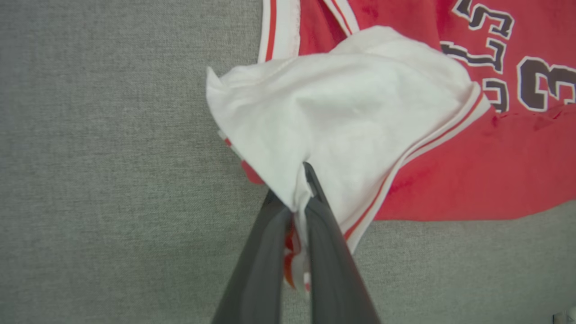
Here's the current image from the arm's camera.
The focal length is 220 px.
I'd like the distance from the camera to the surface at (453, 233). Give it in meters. 0.148
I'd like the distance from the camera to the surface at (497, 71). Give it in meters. 0.151
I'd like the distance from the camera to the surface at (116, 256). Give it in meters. 0.116
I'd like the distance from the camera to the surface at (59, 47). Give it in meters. 0.114
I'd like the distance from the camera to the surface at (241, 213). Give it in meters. 0.126
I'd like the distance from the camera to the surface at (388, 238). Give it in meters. 0.141
